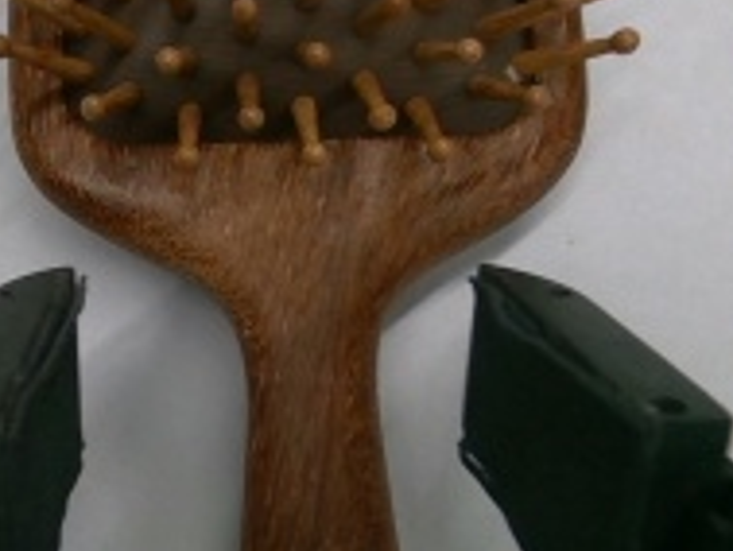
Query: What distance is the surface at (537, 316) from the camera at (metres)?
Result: 0.089m
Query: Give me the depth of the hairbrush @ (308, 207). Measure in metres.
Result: 0.113m
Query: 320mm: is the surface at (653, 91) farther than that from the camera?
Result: no
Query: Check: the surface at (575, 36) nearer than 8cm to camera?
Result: no
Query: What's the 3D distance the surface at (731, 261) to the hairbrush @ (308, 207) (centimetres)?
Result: 6.7cm
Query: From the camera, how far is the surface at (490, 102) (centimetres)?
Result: 11.4cm
